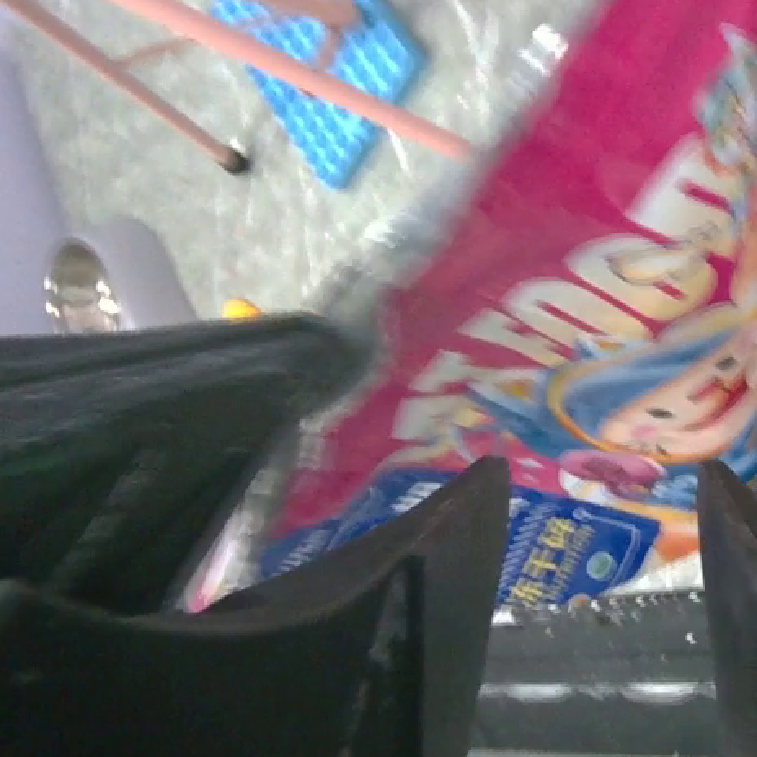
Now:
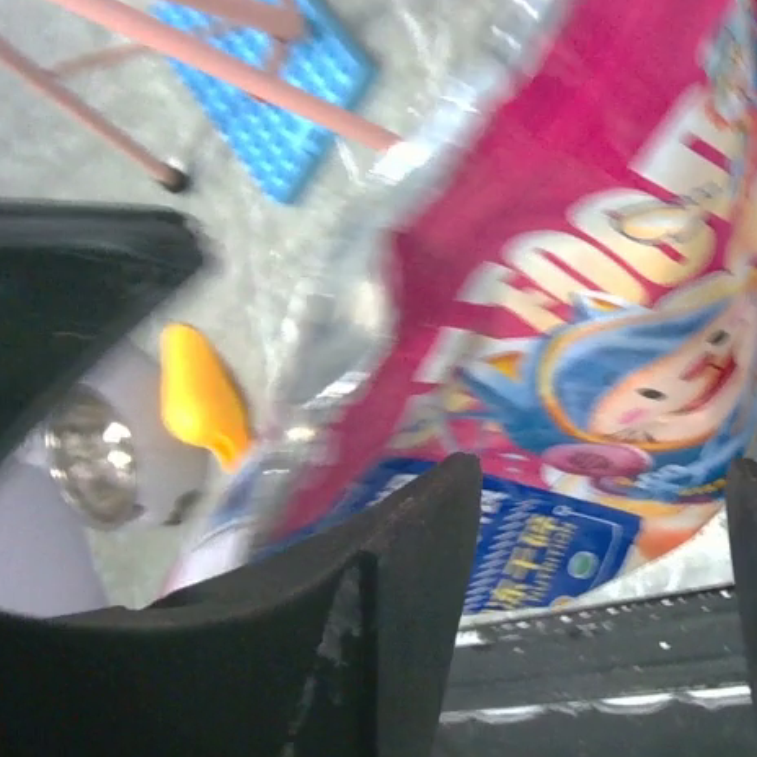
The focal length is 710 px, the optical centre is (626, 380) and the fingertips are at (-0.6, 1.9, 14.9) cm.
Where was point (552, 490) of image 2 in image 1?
[569, 495]
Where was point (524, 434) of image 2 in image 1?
[539, 441]
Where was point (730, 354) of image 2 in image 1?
[740, 377]
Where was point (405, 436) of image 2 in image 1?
[419, 449]
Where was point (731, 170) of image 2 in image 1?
[733, 210]
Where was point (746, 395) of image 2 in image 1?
out of view
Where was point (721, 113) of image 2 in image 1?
[720, 159]
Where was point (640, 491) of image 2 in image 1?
[656, 498]
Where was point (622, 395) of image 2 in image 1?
[631, 413]
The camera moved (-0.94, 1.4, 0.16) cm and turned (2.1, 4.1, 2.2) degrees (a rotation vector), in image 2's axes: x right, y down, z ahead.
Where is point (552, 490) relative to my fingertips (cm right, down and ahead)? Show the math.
Same point in image 1: (569, 495)
Lens distortion: small
Without the rotation = (569, 495) rotated by (-2.1, -4.1, -2.2) degrees = (522, 526)
Parallax in y = 526 − 490 = 36 px
Pixels from centre = 526 − 380 = 146 px
Depth = (focal length × move down − pixels from centre × move ahead) / parallax = (710 × 1.4 − 146 × 0.16) / 36 = (994 − 23.36) / 36 = 970.64 / 36 = 27.0 cm
Right of the camera = (x − centre x) × depth / focal length = (552 − 626) × 27.0 / 710 = -2.8 cm
Down from the camera = (y − centre y) × depth / focal length = (490 − 380) × 27.0 / 710 = 4.2 cm
From the fingertips = (right, down, depth) − fingertips = (-2.8, 4.2, 27.0) − (-0.6, 1.9, 14.9) = (-2.2, 2.3, 12.1) cm
Is that point where the fingertips would close? no
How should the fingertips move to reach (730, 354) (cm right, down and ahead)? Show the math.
Same point in image 1: (740, 377)
Lens distortion: small
Without the rotation = (740, 377) rotated by (-2.1, -4.1, -2.2) degrees = (689, 400)
Parallax in y = 400 − 354 = 46 px
Pixels from centre = 400 − 380 = 20 px
Depth = (focal length × move down − pixels from centre × move ahead) / parallax = (710 × 1.4 − 20 × 0.16) / 46 = (994 − 3.2) / 46 = 990.8 / 46 = 21.5 cm
Right of the camera = (x − centre x) × depth / focal length = (730 − 626) × 21.5 / 710 = 3.1 cm
Down from the camera = (y − centre y) × depth / focal length = (354 − 380) × 21.5 / 710 = -0.8 cm
From the fingertips = (right, down, depth) − fingertips = (3.1, -0.8, 21.5) − (-0.6, 1.9, 14.9) = (3.7, -2.7, 6.6) cm
Is that point where the fingertips would close? no
